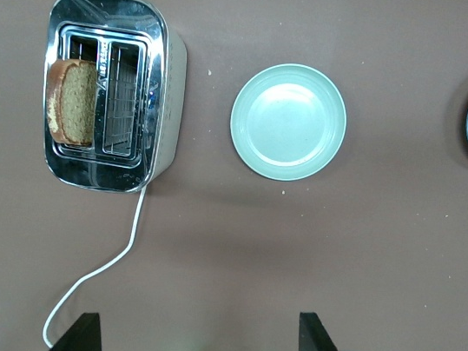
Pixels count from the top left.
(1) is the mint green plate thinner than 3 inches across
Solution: nope
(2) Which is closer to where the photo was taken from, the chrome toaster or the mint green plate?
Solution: the chrome toaster
